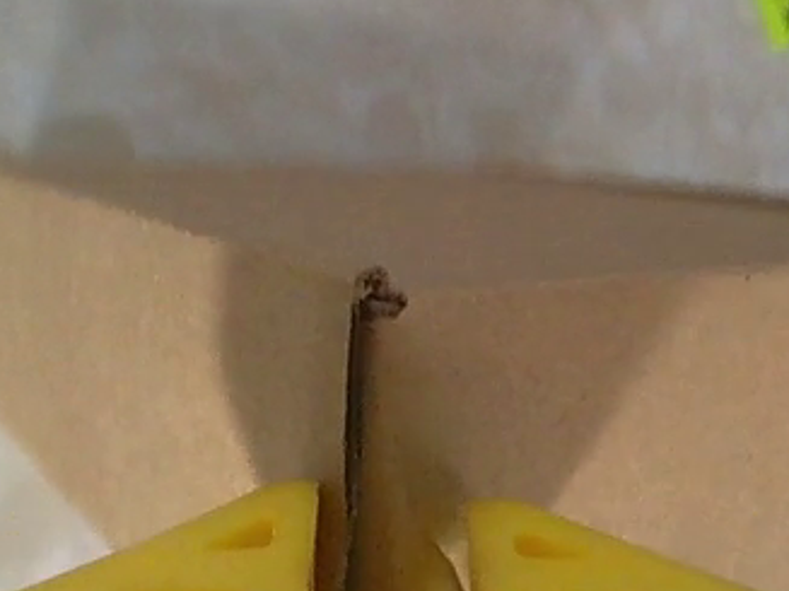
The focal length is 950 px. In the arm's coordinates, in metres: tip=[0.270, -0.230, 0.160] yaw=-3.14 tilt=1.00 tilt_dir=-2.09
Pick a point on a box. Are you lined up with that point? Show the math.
Box: at (761, 391)
Spot straight below the gripper: (397, 542)
Gap right in the image ~ 0.052 m
Gap up in the image ~ 0.020 m
Image right, in the arm's axes = (cos(yaw), sin(yaw)) = (cos(-3.14), sin(-3.14)) = (-1.000, -0.002)
Image up, in the arm's axes = (-sin(yaw), cos(yaw)) = (0.002, -1.000)
Move = gap right * image right + gap up * image up = 0.052 * (-1.000, -0.002) + 0.020 * (0.002, -1.000) = (-0.052, -0.020) m
Target = tip + move = (0.270, -0.230) + (-0.052, -0.020) = (0.218, -0.250) m
Length of the move = sqrt((-0.052)**2 + (-0.020)**2) = 0.056 m
Lined up (within 0.02 m)? 0.056 >= 0.02, so no
